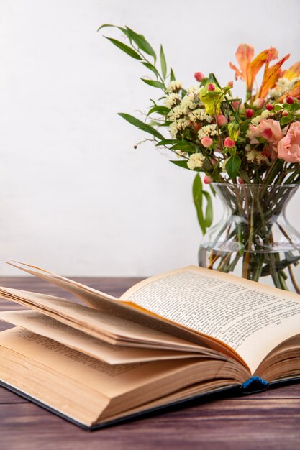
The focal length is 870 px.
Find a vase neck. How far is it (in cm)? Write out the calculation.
Pixel: (255, 198)
Edge pixels: (220, 198), (290, 199)
Apparent span = sqrt((290 - 220)^2 + (199 - 198)^2) = 70 px
Physical span ≈ 7.3 cm
Depth = focal length * physical span / apparent span = 870 * 7.3 / 70 = 90.7 cm
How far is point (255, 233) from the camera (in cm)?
90.9
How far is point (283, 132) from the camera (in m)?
0.853
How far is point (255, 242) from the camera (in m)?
0.907
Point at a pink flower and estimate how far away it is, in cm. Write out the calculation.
Pixel: (267, 131)
Edge pixels: (250, 129), (281, 132)
Apparent span = sqrt((281 - 250)^2 + (132 - 129)^2) = 31 px
Physical span ≈ 3.1 cm
Depth = focal length * physical span / apparent span = 870 * 3.1 / 31 = 87.0 cm
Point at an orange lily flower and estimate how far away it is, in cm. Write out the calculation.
Pixel: (251, 63)
Edge pixels: (236, 79), (271, 47)
Apparent span = sqrt((271 - 236)^2 + (79 - 47)^2) = 47 px
Physical span ≈ 5.1 cm
Depth = focal length * physical span / apparent span = 870 * 5.1 / 47 = 94.4 cm
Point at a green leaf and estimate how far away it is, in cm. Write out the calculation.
Pixel: (198, 201)
Edge pixels: (197, 173), (203, 233)
Apparent span = sqrt((203 - 197)^2 + (233 - 173)^2) = 60 px
Physical span ≈ 7.4 cm
Depth = focal length * physical span / apparent span = 870 * 7.4 / 60 = 107.3 cm
